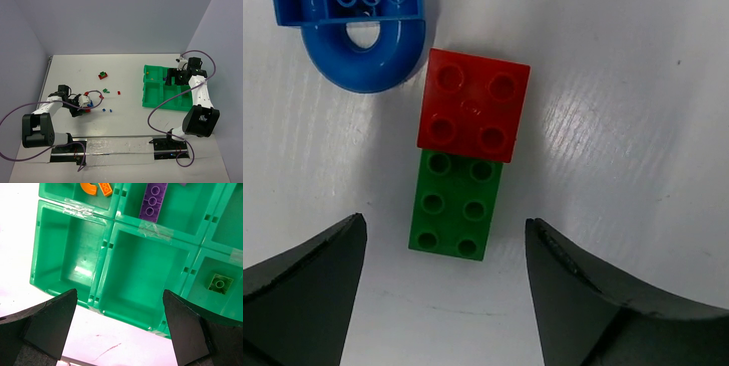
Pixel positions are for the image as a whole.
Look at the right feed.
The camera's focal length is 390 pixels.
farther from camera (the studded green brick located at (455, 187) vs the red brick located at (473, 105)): The studded green brick
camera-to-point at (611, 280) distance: 9.0 cm
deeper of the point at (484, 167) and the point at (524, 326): The point at (524, 326)
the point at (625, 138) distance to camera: 15.6 cm
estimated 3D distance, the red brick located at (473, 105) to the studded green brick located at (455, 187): 3.7 cm
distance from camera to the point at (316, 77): 14.5 cm
